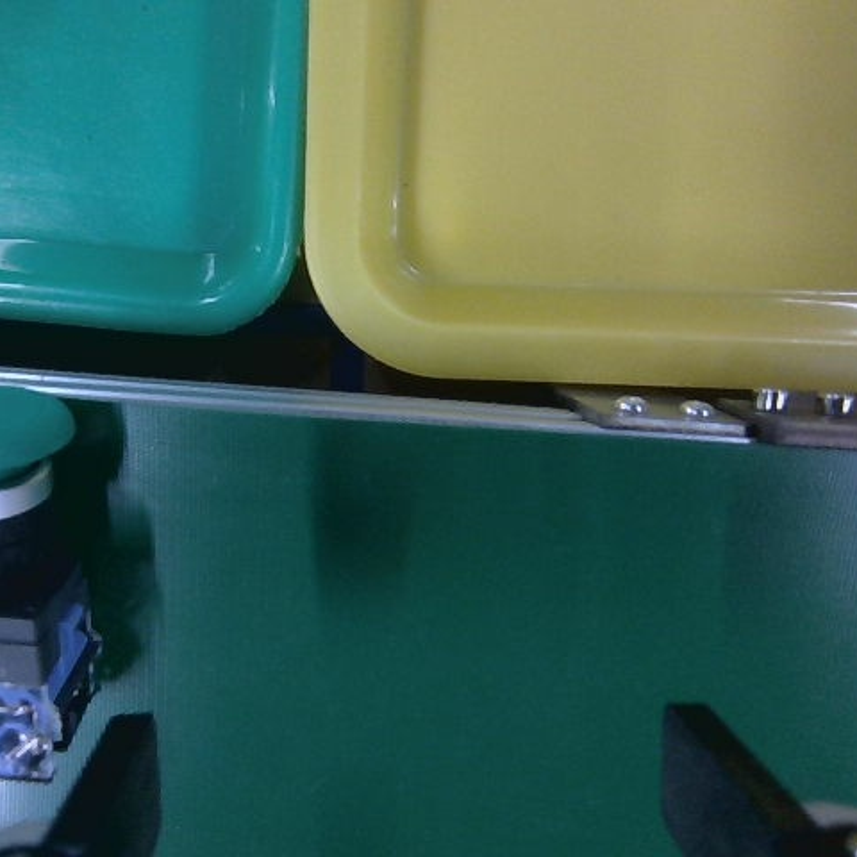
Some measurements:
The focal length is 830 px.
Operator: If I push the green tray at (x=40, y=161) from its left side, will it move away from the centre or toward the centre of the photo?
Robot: toward the centre
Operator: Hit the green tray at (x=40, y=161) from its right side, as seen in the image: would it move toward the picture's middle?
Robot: no
